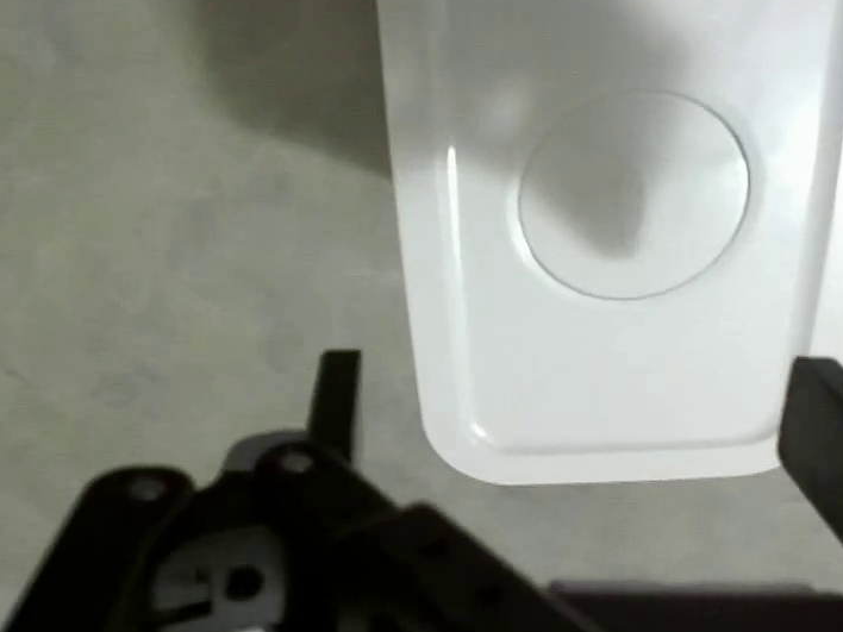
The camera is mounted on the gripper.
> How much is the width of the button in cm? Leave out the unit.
5.1
